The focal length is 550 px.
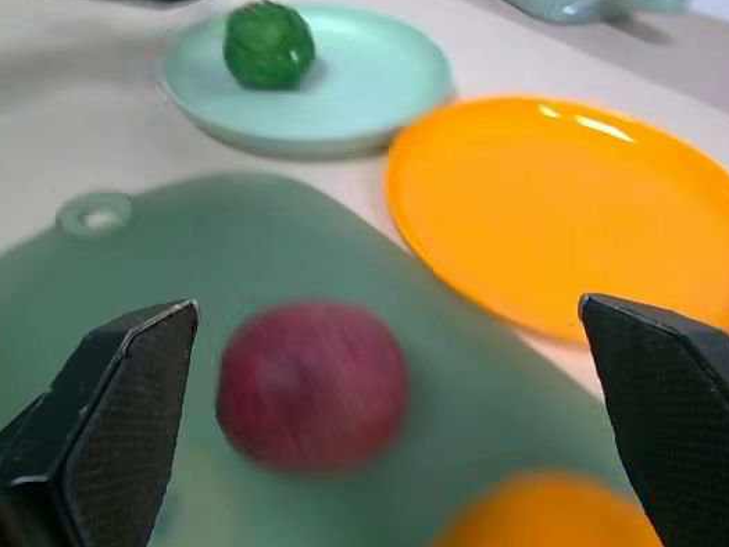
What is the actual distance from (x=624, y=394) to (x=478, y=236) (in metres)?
0.201

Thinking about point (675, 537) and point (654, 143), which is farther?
point (654, 143)

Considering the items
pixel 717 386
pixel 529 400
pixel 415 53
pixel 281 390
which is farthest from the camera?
pixel 415 53

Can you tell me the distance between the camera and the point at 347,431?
6.28 inches

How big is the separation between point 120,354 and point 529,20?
0.540 metres

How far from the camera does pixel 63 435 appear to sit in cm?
5.7

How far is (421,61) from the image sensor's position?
40.2 centimetres

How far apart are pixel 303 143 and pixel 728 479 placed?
0.282m

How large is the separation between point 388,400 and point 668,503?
0.311 feet

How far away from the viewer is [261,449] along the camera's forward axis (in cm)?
16.4

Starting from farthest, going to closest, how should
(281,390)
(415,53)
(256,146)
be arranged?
(415,53), (256,146), (281,390)

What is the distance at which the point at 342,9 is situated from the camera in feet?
1.447

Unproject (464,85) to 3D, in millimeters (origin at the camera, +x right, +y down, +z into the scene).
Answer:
(73, -138, 407)

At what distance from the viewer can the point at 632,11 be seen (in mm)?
528

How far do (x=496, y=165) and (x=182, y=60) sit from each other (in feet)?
0.755

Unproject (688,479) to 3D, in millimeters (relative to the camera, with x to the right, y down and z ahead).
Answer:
(42, 27, 72)

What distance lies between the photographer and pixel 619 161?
1.119 feet

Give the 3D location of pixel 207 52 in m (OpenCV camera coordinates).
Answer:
(-0.115, -0.162, 0.396)

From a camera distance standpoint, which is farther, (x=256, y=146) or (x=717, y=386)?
(x=256, y=146)

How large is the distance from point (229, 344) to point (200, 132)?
0.209m

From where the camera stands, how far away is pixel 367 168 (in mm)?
323

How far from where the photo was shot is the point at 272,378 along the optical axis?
0.157 metres

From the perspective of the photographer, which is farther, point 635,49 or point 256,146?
point 635,49
